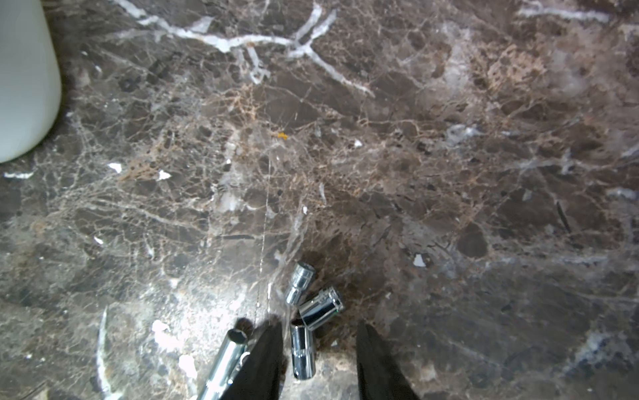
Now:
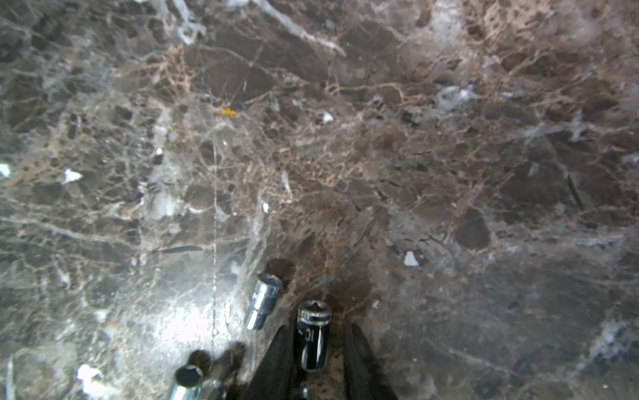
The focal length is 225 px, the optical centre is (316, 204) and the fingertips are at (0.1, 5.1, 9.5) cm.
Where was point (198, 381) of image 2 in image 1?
[244, 341]
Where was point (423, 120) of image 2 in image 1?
[434, 150]
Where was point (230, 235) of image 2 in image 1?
[276, 229]
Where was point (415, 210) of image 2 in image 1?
[425, 221]
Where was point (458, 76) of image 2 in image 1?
[464, 116]
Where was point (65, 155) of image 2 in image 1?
[161, 160]
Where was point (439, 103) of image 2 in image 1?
[448, 137]
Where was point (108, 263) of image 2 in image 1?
[183, 243]
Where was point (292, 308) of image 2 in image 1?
[319, 292]
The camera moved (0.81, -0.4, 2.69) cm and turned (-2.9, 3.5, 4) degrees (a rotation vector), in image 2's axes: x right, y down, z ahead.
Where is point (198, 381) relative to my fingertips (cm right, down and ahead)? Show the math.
Same point in image 1: (244, 341)
Lens distortion: small
With the camera's turn undone = (244, 341) rotated by (2.9, -3.5, -4) degrees = (240, 333)
Disparity in y = 333 − 381 = -48 px
Pixels from centre = 333 − 204 = 129 px
Depth = (focal length × move down − pixels from centre × move ahead) ÷ disparity = (225 × (-0.4) − 129 × 2.69) ÷ (-48) = (-90 − 347.01) ÷ (-48) = -437.01 ÷ (-48) = 9.1 cm
Right of the camera ≈ -4.8 cm
Down from the camera ≈ 6.7 cm
From the fingertips = (right, down, depth) − fingertips = (-4.8, 6.7, 9.1) − (0.1, 5.1, 9.5) = (-4.9, 1.6, -0.4) cm
Would closing now pinch that exact spot? maybe
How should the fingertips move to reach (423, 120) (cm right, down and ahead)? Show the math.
Same point in image 1: (434, 150)
Lens distortion: small, but non-square pixels can throw off triangulation
Depth ≈ 9.9 cm
Right of the camera ≈ 4.7 cm
Down from the camera ≈ -3.4 cm
From the fingertips = (right, down, depth) − fingertips = (4.7, -3.4, 9.9) − (0.1, 5.1, 9.5) = (4.6, -8.5, 0.4) cm
Would closing now pinch that exact spot? no
